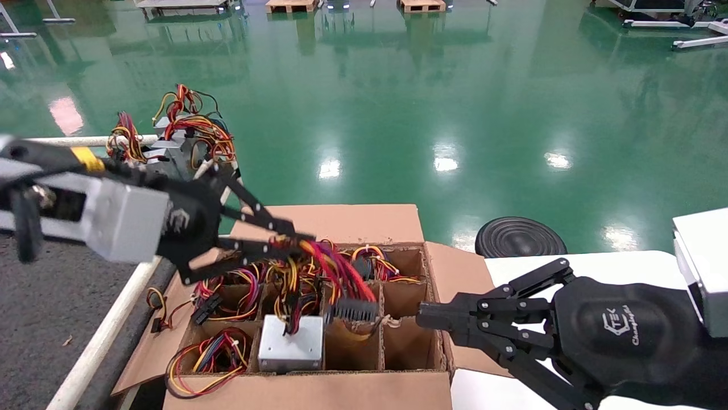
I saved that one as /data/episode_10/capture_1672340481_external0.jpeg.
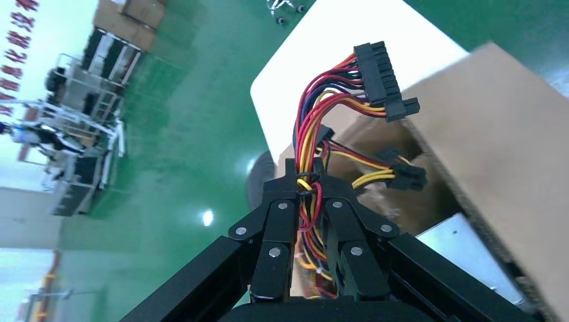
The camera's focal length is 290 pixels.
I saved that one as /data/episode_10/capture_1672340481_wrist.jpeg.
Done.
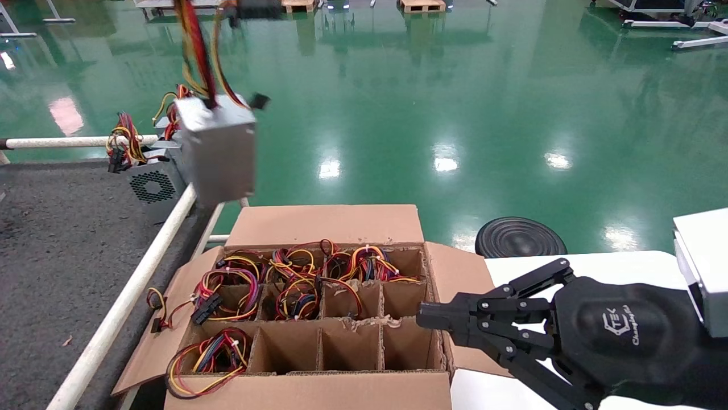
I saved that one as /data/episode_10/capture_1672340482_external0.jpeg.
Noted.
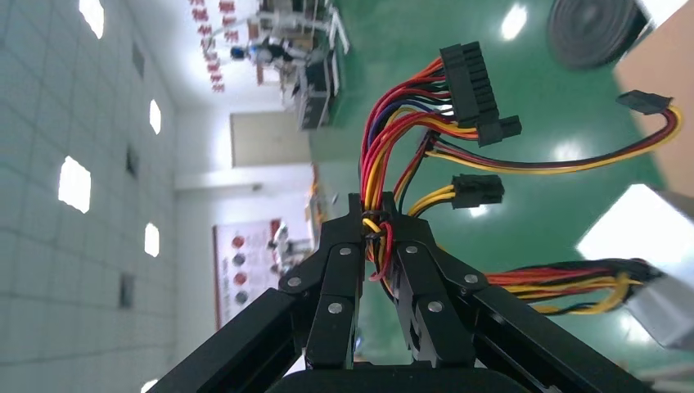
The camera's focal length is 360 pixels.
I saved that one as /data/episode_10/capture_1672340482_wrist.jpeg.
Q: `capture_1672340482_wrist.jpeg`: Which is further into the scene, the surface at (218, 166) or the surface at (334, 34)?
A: The surface at (218, 166) is the farther one.
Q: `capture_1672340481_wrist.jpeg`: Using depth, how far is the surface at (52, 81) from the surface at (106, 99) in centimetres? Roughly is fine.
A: approx 81 centimeters
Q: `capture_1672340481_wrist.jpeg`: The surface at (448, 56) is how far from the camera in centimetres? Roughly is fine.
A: The surface at (448, 56) sits about 61 centimeters away.
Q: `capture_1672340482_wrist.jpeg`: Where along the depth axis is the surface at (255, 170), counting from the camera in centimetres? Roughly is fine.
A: The camera is 814 centimeters from the surface at (255, 170).
